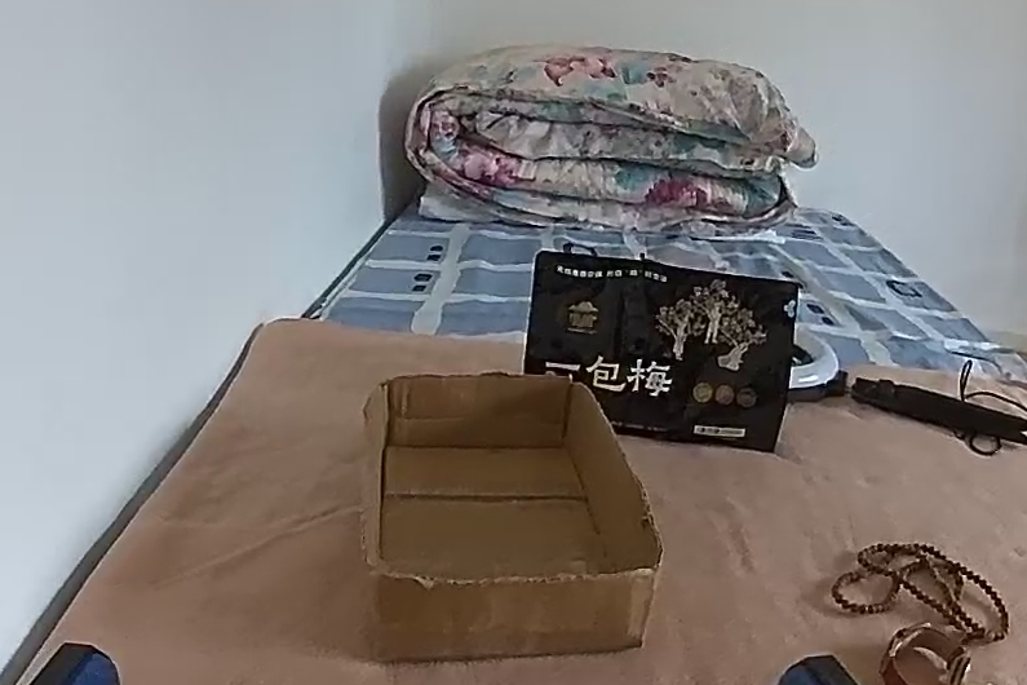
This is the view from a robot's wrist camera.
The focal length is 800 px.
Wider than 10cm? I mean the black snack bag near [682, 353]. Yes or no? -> Yes
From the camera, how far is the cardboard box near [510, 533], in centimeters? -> Roughly 55cm
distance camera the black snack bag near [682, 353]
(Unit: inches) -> Roughly 26in
